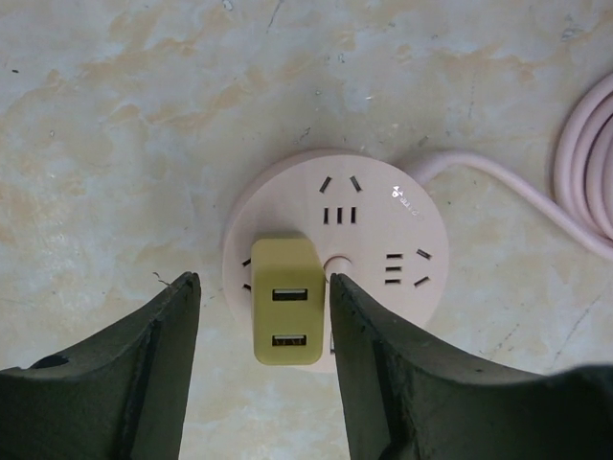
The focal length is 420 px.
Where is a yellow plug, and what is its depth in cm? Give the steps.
Location: (286, 268)
Endpoints: (252, 301), (324, 301)
Span in the image = 324 - 252 = 72 px
True span ≈ 2.5 cm
Distance from the camera = focal length × true span / span in the image = 420 × 2.5 / 72 = 14.6 cm
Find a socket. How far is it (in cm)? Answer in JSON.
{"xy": [332, 195], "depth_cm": 18.3}
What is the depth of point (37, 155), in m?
0.20
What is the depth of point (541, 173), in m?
0.22
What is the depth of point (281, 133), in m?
0.20
